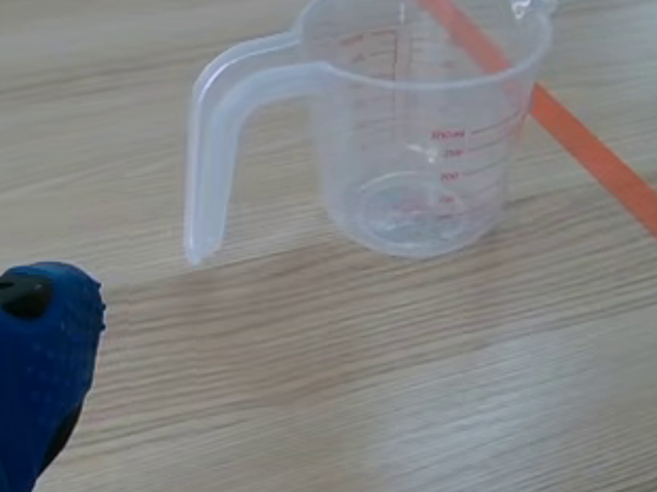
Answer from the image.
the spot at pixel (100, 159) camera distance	40.6 centimetres.
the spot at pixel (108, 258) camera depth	34.7 centimetres.
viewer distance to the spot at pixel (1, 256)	34.9 centimetres.
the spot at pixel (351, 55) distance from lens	35.0 centimetres.
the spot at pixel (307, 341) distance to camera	30.9 centimetres.
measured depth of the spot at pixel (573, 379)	29.2 centimetres.
